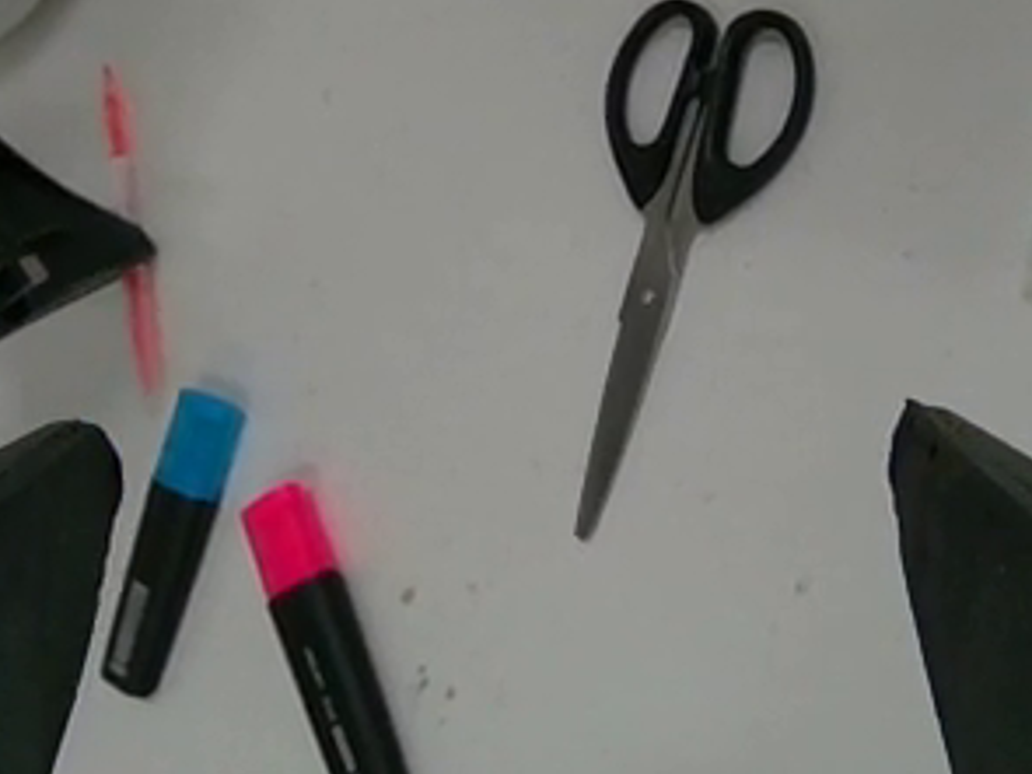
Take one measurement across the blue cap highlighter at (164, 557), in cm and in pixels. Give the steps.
Real size: about 10.5 cm
Edges: (124, 691), (214, 397)
Apparent size = sqrt((214 - 124)^2 + (691 - 397)^2) = 307 px
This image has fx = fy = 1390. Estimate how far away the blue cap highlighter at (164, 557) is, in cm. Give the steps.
Depth = focal length * real size / apparent size = 1390 * 10.5 / 307 = 47.5 cm
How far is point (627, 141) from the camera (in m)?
0.405
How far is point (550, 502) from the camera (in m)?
0.403
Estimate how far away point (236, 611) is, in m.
0.462
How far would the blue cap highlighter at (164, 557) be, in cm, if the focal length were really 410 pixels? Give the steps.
Depth = focal length * real size / apparent size = 410 * 10.5 / 307 = 14.0 cm
